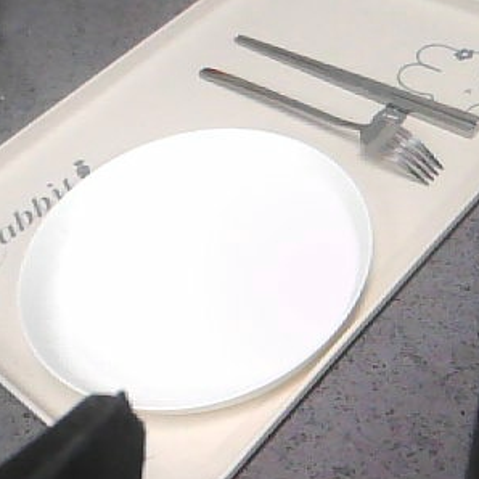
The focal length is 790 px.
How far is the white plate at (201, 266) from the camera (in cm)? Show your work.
Real span: about 18.1 cm
Edges: (25, 328), (366, 214)
Span in the image = sqrt((366 - 25)^2 + (328 - 214)^2) = 360 px
Distance = focal length * real span / span in the image = 790 * 18.1 / 360 = 39.7 cm
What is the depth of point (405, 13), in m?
0.537
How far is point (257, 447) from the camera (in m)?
0.354
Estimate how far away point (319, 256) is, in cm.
41.0
